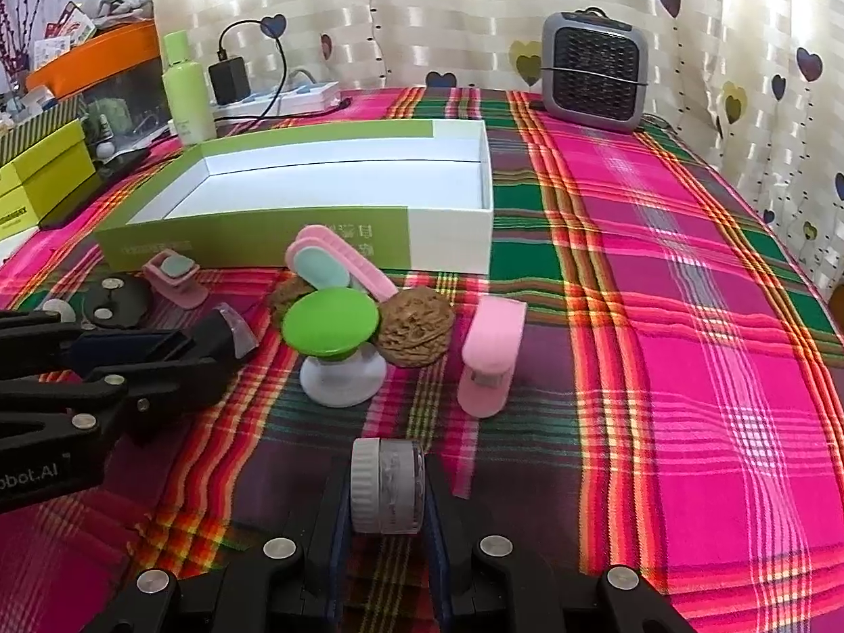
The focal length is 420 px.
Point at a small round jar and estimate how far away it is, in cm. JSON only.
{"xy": [388, 485], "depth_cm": 10.4}
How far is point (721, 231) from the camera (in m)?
0.216
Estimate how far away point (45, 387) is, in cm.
9.2
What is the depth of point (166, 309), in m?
0.205
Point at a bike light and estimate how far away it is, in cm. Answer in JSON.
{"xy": [229, 332], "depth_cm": 15.9}
